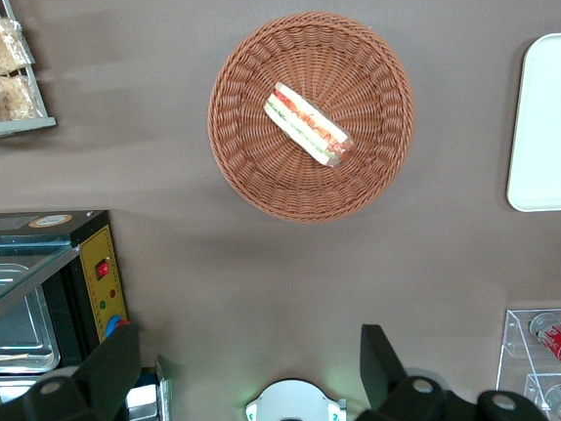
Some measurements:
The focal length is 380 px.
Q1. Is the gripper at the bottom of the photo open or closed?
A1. It is open

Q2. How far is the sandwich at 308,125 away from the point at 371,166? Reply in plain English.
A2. Roughly 5.4 in in a straight line.

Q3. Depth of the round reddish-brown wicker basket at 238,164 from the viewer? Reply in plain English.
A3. Somewhere near 23.0 in.

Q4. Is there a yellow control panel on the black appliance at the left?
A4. Yes, there is

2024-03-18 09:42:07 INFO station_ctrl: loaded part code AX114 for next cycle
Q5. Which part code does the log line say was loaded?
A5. AX114

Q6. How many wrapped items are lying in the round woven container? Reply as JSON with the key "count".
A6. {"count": 1}

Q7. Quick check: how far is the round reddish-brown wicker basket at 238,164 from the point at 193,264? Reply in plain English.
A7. Close to 8.2 in.

